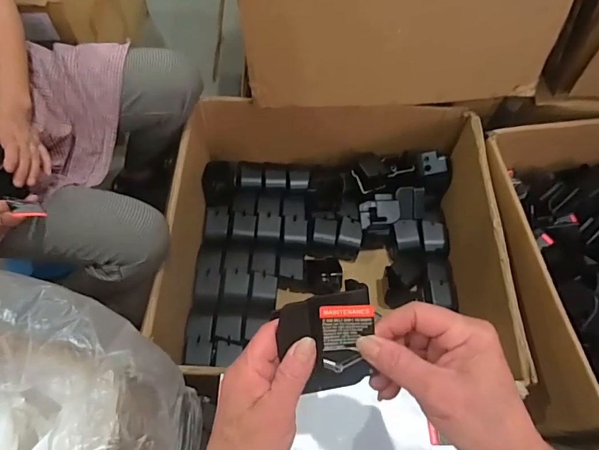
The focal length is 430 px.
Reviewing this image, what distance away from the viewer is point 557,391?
721mm

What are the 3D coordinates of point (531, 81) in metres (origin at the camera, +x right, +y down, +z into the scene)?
(0.441, -0.274, 0.841)

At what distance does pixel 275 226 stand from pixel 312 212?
95mm

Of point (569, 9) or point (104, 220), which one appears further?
point (569, 9)

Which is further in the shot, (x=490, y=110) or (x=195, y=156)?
(x=490, y=110)

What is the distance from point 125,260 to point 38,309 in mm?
241

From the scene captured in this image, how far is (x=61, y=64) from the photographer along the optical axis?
0.709 m

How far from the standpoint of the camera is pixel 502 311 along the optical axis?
0.705 metres

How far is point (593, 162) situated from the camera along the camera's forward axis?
1026mm

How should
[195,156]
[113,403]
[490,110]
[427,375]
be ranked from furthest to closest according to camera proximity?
[490,110] > [195,156] > [113,403] > [427,375]

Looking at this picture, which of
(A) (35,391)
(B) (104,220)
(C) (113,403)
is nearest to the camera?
(C) (113,403)

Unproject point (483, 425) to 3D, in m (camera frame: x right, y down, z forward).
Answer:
(0.101, 0.111, 0.242)

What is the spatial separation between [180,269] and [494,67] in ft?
2.282

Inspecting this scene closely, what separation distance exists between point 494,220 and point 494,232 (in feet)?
0.072

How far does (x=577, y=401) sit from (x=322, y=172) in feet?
2.174

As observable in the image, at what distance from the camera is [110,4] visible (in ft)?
3.425

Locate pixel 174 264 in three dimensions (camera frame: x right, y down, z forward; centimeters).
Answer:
(-22.8, 7.2, 77.2)

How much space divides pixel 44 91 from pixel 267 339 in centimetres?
65.0

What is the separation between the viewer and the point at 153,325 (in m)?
0.661

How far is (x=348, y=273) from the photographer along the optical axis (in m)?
1.026

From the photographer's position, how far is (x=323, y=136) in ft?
3.328

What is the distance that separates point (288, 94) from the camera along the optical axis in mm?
819

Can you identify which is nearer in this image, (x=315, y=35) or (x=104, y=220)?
(x=104, y=220)
